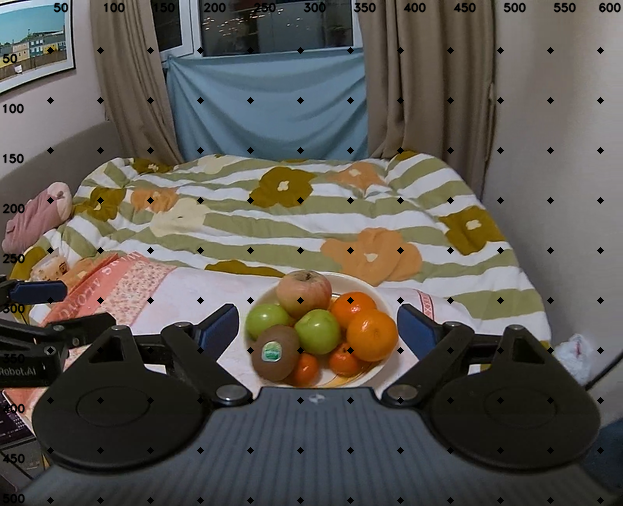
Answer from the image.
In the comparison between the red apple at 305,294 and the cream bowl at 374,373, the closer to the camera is the cream bowl.
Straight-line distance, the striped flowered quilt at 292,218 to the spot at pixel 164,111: 1127 mm.
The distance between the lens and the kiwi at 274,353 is 283 mm.
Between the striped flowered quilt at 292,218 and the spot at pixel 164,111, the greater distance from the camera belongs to the spot at pixel 164,111.
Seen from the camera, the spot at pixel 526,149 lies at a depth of 875 mm.
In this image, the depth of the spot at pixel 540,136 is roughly 770 mm.
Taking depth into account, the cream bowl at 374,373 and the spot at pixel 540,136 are 1033 mm apart.
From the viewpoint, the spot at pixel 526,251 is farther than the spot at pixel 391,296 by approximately 492 mm.
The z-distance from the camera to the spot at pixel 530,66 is 716 mm.
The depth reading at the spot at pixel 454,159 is 1313 mm.
